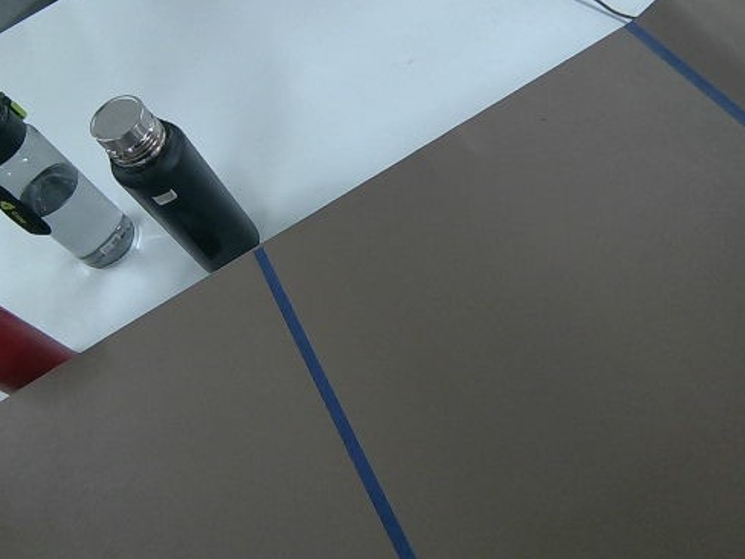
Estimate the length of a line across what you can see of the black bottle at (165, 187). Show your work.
Physical size ≈ 6.6 cm
Edge pixels: (144, 208), (199, 156)
Apparent size = sqrt((199 - 144)^2 + (208 - 156)^2) = 76 px
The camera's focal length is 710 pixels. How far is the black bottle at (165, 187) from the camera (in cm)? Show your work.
Depth = focal length * physical size / apparent size = 710 * 6.6 / 76 = 61.7 cm
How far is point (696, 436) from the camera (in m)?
0.466
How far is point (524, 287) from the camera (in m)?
0.551
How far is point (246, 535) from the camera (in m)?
0.504
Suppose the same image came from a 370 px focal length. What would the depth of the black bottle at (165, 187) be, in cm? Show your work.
Depth = focal length * physical size / apparent size = 370 * 6.6 / 76 = 32.1 cm
